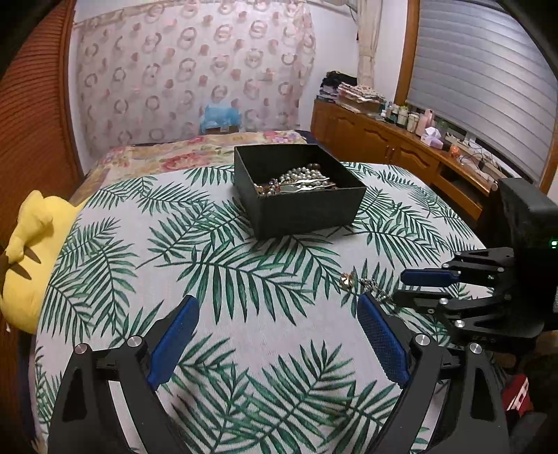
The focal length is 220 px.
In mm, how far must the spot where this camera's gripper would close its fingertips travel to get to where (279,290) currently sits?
57

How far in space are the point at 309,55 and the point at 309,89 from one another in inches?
15.40

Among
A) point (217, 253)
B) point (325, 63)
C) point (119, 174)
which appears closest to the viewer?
point (217, 253)

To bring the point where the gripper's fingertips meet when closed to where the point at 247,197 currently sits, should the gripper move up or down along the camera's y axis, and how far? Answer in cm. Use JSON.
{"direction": "up", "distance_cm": 8.0}

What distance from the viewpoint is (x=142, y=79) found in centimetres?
119.6

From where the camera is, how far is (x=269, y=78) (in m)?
1.63

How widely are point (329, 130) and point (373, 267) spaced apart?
2008 mm

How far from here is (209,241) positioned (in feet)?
0.72

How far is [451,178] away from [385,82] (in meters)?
1.22

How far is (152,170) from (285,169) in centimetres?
91.5

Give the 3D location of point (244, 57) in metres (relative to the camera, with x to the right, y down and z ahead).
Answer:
(-0.308, -1.647, 1.429)

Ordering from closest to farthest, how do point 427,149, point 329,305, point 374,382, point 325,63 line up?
1. point 374,382
2. point 329,305
3. point 427,149
4. point 325,63

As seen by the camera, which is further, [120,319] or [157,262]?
[157,262]

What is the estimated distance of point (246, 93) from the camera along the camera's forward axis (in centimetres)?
169.2

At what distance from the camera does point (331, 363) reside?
0.467 ft

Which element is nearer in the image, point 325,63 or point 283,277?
point 283,277

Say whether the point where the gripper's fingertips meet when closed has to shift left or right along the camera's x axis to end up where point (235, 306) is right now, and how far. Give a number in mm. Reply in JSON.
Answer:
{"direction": "left", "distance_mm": 35}

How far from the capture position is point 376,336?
8.4 centimetres

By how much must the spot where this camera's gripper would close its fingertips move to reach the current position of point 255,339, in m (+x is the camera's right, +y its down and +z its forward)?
(-0.018, 0.043, 0.021)

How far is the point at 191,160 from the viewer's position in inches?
39.75

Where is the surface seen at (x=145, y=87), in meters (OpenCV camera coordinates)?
(-1.170, -1.317, 1.263)

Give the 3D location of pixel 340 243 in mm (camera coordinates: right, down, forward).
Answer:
(70, 6, 238)

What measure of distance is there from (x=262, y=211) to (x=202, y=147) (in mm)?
1165

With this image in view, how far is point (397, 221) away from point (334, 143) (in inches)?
71.71

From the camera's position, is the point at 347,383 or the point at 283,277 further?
the point at 283,277

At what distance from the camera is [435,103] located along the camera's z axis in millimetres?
1142

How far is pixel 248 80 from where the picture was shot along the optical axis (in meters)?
1.61
